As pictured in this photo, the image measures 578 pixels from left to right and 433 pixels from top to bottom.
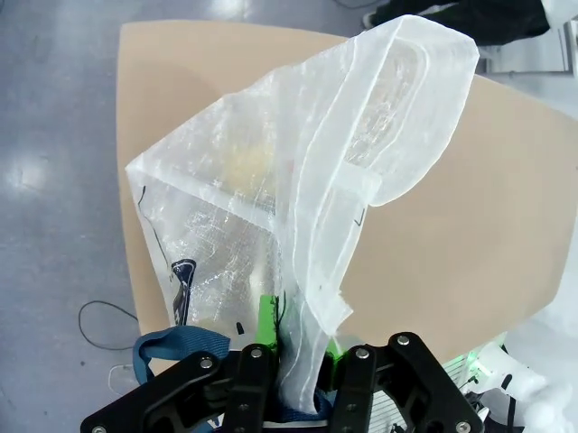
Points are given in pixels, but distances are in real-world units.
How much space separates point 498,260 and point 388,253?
33.8cm

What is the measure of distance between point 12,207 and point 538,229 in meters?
1.713

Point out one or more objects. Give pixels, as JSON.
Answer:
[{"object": "bag", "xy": [307, 180]}, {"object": "blue strap", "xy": [172, 346]}]

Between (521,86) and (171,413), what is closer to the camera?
(171,413)

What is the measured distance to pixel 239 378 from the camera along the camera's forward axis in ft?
0.308

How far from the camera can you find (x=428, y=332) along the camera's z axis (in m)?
0.585

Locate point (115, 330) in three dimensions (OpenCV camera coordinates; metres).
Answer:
(-0.737, 0.397, 1.156)

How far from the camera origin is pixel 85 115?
3.091 feet

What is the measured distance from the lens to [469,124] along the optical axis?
1.645 feet

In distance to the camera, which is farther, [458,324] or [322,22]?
[322,22]

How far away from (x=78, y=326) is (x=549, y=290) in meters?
1.744

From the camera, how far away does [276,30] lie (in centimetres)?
34.9

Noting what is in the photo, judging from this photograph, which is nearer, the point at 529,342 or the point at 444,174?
the point at 444,174

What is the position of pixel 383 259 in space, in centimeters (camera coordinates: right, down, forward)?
(13.7, 4.0, 49.4)

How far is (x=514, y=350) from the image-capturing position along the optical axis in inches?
62.42

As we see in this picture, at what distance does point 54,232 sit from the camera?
98.7cm

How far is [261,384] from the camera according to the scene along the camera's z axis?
9.1cm

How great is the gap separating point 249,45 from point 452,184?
1.293 feet
